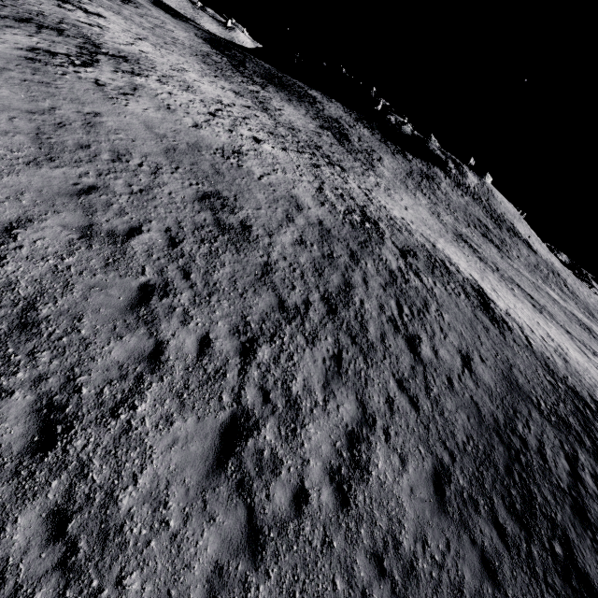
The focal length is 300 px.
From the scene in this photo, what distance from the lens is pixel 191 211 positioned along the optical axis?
10.7 m

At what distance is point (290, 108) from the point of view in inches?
1813

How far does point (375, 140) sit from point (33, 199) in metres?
65.9

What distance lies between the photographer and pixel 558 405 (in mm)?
13859

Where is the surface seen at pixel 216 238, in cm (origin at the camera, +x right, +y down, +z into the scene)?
(-289, -210, 1044)

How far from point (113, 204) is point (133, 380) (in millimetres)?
5831

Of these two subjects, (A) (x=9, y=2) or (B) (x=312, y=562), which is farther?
(A) (x=9, y=2)

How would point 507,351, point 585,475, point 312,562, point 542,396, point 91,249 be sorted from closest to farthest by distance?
point 312,562, point 91,249, point 585,475, point 542,396, point 507,351

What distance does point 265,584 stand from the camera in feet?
16.8

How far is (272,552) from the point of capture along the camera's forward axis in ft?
17.9

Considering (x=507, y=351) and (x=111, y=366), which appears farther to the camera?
(x=507, y=351)

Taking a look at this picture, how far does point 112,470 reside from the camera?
16.9 feet

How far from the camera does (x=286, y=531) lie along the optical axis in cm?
577

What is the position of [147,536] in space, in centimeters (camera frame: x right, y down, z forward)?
(-245, 384, 483)

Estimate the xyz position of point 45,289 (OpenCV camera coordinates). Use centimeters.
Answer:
(-553, -21, 652)

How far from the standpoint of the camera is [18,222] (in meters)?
7.15

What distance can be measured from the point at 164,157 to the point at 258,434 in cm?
1140

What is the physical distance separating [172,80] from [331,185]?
12607 mm

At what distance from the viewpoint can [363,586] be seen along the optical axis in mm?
5742

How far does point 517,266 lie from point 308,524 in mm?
56453

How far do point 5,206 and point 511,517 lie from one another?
50.8 feet

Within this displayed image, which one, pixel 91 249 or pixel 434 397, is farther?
pixel 434 397

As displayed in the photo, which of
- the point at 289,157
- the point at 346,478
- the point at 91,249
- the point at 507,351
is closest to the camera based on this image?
the point at 346,478
